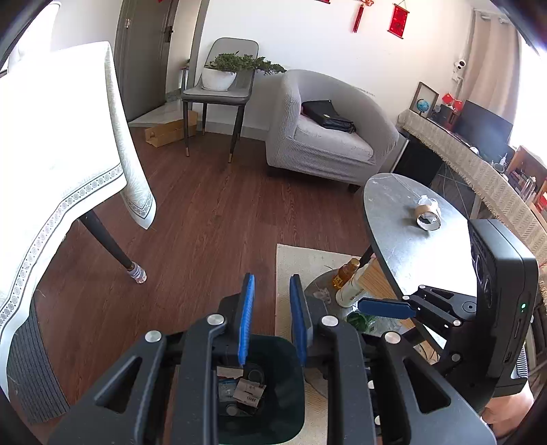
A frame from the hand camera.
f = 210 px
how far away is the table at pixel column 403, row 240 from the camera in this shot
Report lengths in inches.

10.2 in

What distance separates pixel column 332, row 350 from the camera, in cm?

6.4 cm

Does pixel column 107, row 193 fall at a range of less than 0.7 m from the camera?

Yes

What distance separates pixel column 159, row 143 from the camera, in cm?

128.9 cm

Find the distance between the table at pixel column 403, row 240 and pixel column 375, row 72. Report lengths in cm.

163.1 cm

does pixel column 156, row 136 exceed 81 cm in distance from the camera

Yes

